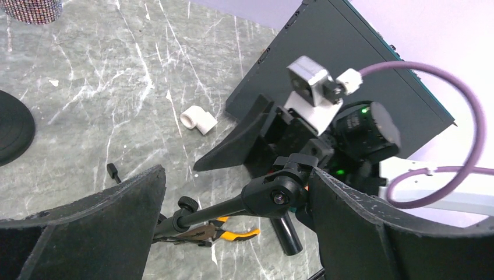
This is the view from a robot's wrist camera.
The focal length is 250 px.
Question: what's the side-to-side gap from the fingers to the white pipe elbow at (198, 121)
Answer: 0.086m to the left

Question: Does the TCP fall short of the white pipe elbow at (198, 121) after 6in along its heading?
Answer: yes

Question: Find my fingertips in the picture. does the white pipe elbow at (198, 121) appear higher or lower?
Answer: higher

